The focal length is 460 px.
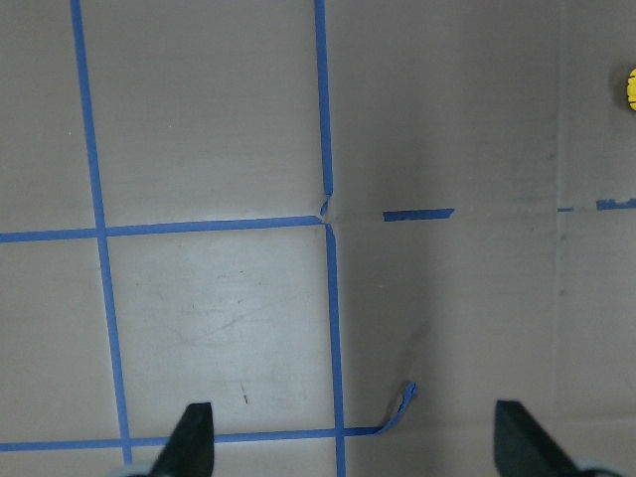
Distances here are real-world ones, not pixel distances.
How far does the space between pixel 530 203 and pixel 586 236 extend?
71 mm

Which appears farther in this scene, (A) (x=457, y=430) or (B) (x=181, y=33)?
(A) (x=457, y=430)

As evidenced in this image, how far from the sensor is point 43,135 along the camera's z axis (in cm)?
47.3

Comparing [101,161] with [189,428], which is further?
[101,161]

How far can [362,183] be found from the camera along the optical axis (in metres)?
0.479

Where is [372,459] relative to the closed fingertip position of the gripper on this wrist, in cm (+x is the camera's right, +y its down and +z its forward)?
(4.5, 19.4, 36.3)

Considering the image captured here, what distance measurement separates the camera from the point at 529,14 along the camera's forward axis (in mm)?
454

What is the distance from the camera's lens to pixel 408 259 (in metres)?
0.490

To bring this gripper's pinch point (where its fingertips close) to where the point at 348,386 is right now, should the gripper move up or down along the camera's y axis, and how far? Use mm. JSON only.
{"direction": "down", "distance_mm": 106}

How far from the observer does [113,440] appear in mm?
520

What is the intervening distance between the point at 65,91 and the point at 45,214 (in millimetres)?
129

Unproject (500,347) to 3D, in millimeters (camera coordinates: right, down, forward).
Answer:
(195, 120, 504)

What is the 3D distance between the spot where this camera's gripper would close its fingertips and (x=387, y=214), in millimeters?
338

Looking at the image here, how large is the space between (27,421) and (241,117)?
0.419 m

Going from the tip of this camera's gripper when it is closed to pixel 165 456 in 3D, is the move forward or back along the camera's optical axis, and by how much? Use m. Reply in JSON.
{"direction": "back", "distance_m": 0.048}

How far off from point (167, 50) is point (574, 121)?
42.0 centimetres

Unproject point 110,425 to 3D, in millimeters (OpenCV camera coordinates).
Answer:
(-239, 212, 518)

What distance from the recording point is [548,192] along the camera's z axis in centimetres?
48.0

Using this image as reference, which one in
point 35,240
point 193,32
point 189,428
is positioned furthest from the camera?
point 35,240

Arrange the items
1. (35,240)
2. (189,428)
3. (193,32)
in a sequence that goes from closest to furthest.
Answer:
(189,428)
(193,32)
(35,240)

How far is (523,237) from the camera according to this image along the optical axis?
486mm

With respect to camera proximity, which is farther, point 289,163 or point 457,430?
point 457,430

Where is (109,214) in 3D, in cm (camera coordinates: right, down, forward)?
(-22.4, -2.5, 48.4)

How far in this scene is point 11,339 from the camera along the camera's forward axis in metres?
0.503

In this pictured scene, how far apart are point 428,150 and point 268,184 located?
169 mm

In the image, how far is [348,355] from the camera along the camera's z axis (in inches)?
19.91

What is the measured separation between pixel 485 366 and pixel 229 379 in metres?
0.284
